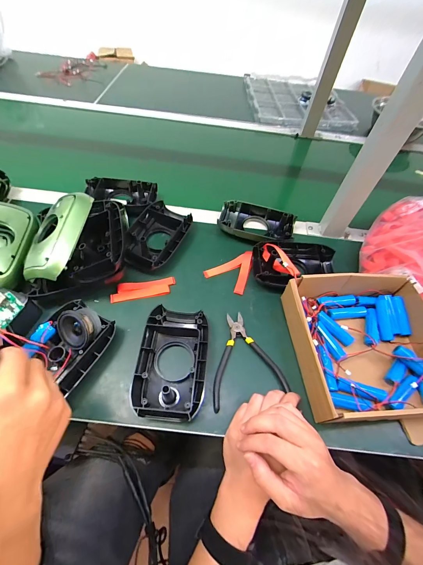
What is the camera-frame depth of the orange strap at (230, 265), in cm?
49.5
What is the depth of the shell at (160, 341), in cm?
38.2
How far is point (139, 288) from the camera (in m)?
0.463
